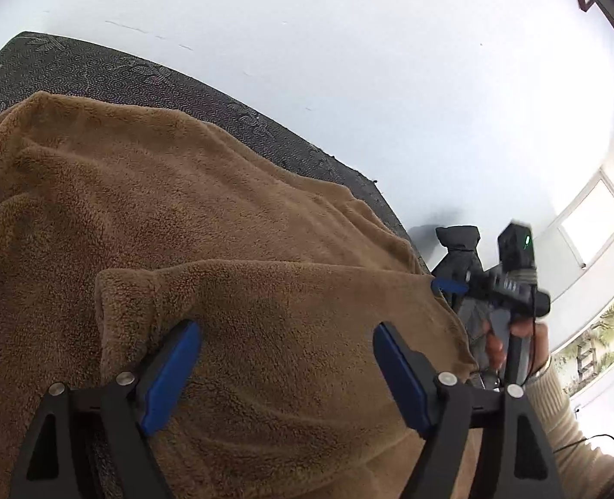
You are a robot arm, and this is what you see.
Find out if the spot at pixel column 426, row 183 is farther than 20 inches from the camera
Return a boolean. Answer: True
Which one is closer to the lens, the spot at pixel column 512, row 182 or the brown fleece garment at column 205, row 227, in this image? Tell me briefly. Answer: The brown fleece garment at column 205, row 227.
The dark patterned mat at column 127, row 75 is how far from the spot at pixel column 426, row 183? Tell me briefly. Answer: Best guess: 34.3 inches.
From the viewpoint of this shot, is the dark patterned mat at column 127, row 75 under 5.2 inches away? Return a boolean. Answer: False
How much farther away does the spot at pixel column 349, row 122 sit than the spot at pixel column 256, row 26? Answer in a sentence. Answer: The spot at pixel column 349, row 122 sits 9.0 inches further back.
